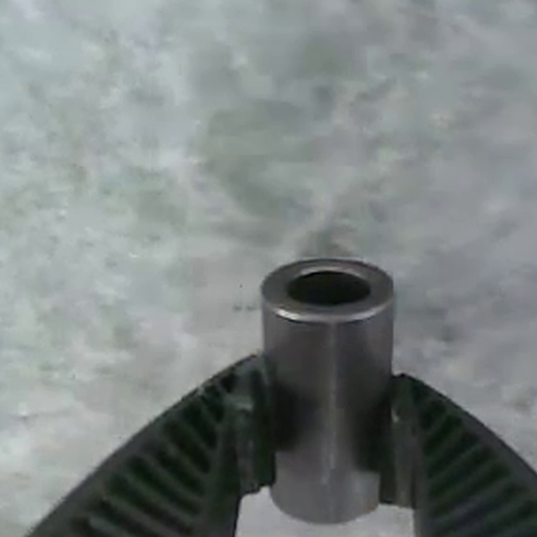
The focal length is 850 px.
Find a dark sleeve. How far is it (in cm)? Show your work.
Pixel: (324, 345)
Opposite edges: (328, 259), (328, 522)
Size in pixels = 522 − 259 = 263 px
Physical size ≈ 3.8 cm
Distance from the camera = focal length × physical size ÷ size in pixels = 850 × 3.8 ÷ 263 = 12.3 cm
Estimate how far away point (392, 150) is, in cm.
13.3
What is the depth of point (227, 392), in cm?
11.9
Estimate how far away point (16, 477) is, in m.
0.144
